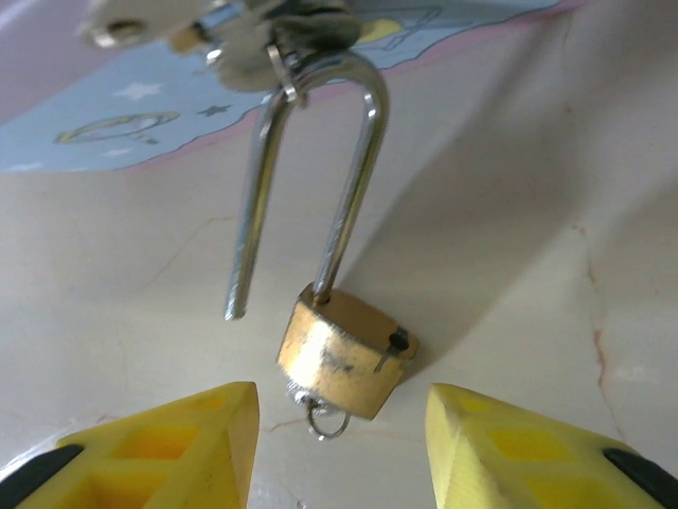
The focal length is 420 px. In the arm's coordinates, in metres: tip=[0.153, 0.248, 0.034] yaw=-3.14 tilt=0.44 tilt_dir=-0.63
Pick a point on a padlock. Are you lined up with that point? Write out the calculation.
Padlock: pixel (349, 355)
Where the gripper would land: (348, 395)
Error right in the picture ≈ 0.000 m
Error up in the picture ≈ 0.011 m
Picture right, in the arm's axes = (cos(yaw), sin(yaw)) = (cos(-3.14), sin(-3.14)) = (-1.000, -0.002)
Picture up, in the arm's axes = (-sin(yaw), cos(yaw)) = (0.002, -1.000)
Move = error right · picture right + error up · picture up = 0.000 · (-1.000, -0.002) + 0.011 · (0.002, -1.000) = (0.000, -0.011) m
Goal = tip + move = (0.153, 0.248) + (0.000, -0.011) = (0.153, 0.237) m
Distance to move = √(0.000² + (-0.011)²) = 0.011 m
Lined up (within 0.02 m)? 0.011 < 0.02, so yes
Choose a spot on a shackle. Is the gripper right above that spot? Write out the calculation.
Shackle: pixel (318, 159)
Where the gripper would land: (348, 395)
Error right in the picture ≈ -0.014 m
Error up in the picture ≈ 0.054 m
Picture right, in the arm's axes = (cos(yaw), sin(yaw)) = (cos(-3.14), sin(-3.14)) = (-1.000, -0.002)
Picture up, in the arm's axes = (-sin(yaw), cos(yaw)) = (0.002, -1.000)
Move = error right · picture right + error up · picture up = -0.014 · (-1.000, -0.002) + 0.054 · (0.002, -1.000) = (0.014, -0.054) m
Goal = tip + move = (0.153, 0.248) + (0.014, -0.054) = (0.167, 0.194) m
Distance to move = √(0.014² + (-0.054)²) = 0.056 m
Lined up (within 0.02 m)? 0.056 ≥ 0.02, so no
